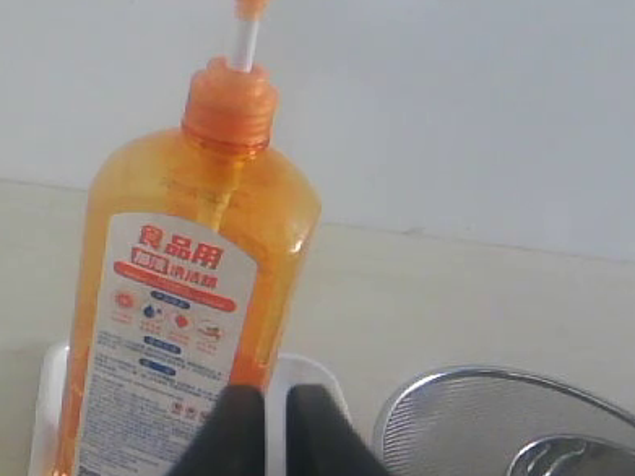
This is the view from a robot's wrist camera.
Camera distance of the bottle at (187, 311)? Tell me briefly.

The distance from the camera to the bottle at (187, 311) is 320 millimeters.

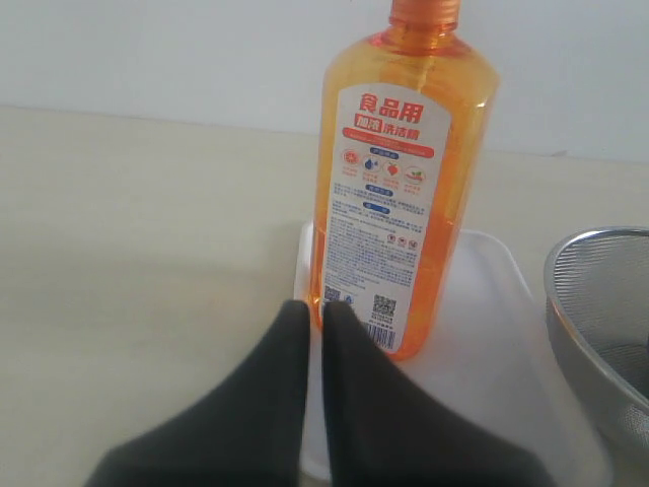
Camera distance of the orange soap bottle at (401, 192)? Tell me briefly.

The distance from the camera to the orange soap bottle at (401, 192) is 276 millimeters.

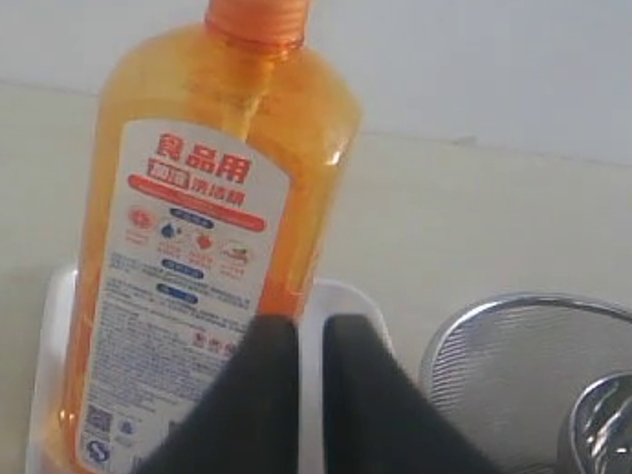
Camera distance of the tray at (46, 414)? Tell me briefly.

The distance from the camera to the tray at (46, 414) is 434 millimeters.

